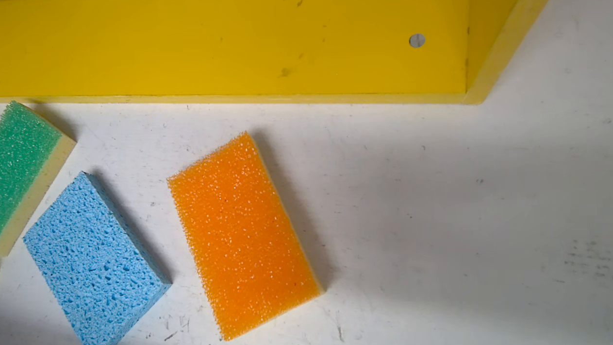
The breadth of the orange sponge at column 243, row 235 is about 0.069 metres.
The longest side of the orange sponge at column 243, row 235 is approximately 0.114 metres.
